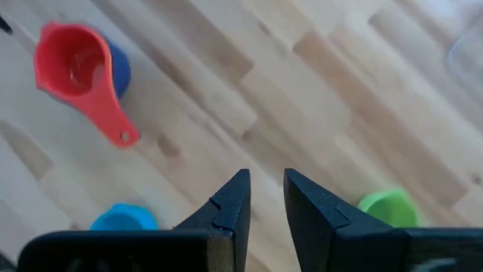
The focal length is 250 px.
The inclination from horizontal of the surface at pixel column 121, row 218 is 28 deg.
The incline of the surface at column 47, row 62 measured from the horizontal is 75 deg.
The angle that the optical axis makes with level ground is 88 deg.
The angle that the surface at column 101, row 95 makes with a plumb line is 79 deg.
